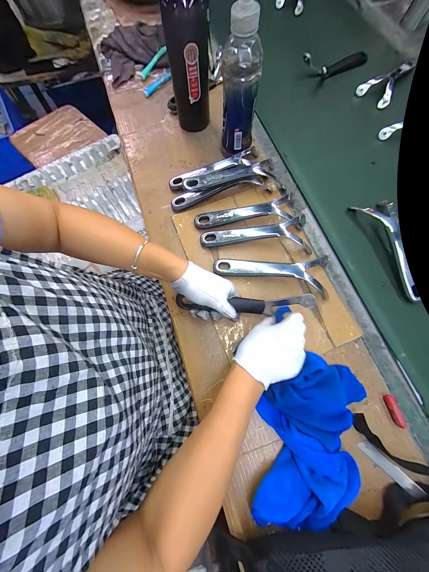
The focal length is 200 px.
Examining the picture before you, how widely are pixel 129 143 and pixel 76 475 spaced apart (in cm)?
62.4

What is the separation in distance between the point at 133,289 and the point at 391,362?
48.0 centimetres

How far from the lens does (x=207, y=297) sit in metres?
0.306

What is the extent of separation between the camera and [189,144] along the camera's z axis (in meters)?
0.504

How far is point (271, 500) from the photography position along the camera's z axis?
282 millimetres

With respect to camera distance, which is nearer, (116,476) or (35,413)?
(35,413)

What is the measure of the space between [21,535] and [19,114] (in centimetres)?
196.5

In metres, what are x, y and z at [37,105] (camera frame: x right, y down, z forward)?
(-1.189, -1.212, 1.363)

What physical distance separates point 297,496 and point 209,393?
17.8 cm

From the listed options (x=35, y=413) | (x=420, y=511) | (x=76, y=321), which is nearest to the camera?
(x=35, y=413)

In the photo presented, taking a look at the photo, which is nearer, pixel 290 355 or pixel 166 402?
pixel 290 355

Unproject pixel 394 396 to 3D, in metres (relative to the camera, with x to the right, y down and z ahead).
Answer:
(0.302, 0.187, 0.342)

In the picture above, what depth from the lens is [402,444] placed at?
1.058 feet

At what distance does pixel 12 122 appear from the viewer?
3.944 ft

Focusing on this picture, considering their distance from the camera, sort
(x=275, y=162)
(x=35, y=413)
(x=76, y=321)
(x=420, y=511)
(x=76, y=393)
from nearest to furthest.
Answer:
(x=35, y=413) → (x=76, y=393) → (x=76, y=321) → (x=420, y=511) → (x=275, y=162)

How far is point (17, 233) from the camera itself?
10.17 inches

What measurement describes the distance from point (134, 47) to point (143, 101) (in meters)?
0.180

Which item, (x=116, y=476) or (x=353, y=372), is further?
(x=353, y=372)

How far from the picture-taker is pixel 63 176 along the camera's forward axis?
0.679 m

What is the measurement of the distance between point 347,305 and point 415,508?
0.993ft

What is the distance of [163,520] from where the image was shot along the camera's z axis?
0.669 ft

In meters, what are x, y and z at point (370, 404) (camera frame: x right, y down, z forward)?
(0.261, 0.198, 0.340)

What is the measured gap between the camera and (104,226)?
0.971 feet
